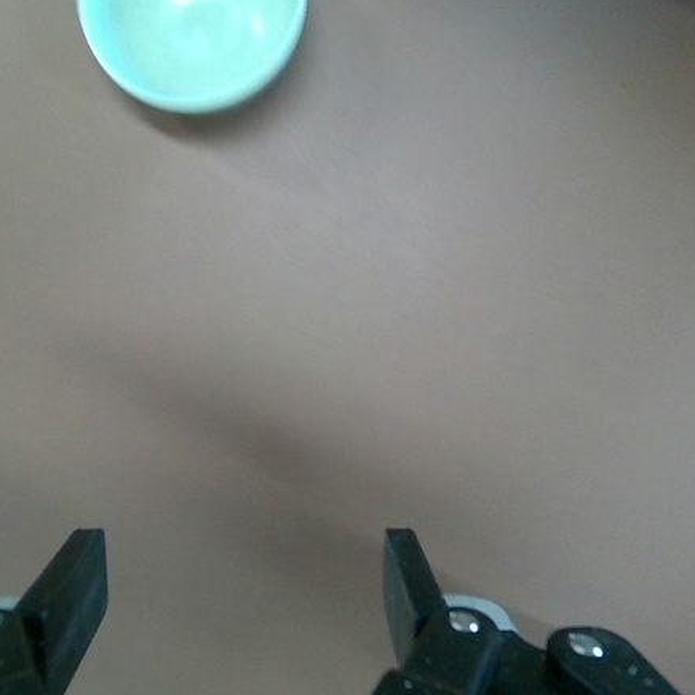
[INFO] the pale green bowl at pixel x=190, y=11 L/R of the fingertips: left
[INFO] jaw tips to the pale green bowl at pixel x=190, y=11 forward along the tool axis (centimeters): 26.2
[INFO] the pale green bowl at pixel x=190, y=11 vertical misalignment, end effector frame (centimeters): 24.1 up
